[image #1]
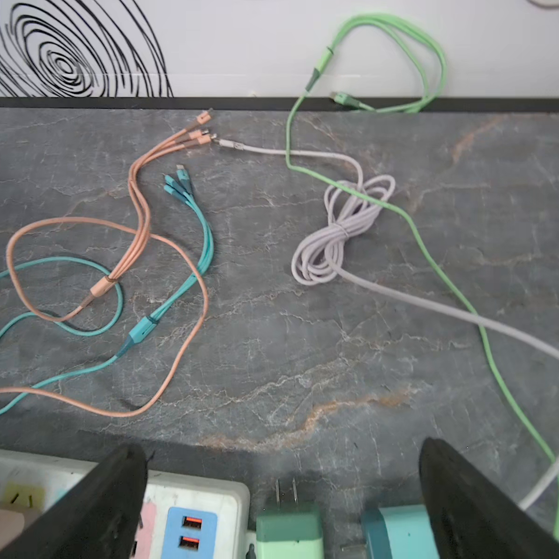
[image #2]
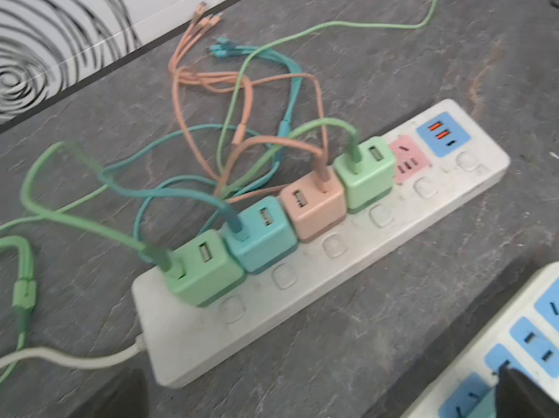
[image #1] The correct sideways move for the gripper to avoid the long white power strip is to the right.
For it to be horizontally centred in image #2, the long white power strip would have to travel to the left.
